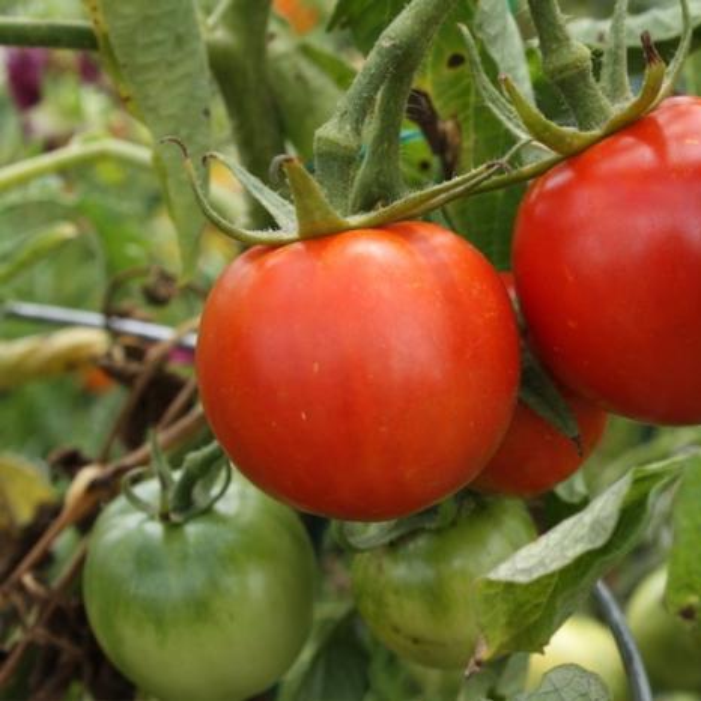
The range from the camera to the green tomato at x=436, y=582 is 53.0 centimeters.
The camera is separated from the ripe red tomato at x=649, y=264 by 44.5 centimeters.
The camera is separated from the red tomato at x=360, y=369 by 42.6 centimeters.
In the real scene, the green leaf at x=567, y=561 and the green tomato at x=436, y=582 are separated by 14.1 centimeters, point to point.
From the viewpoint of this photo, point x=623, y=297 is 44.7 centimeters away.
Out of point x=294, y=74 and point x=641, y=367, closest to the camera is point x=641, y=367.
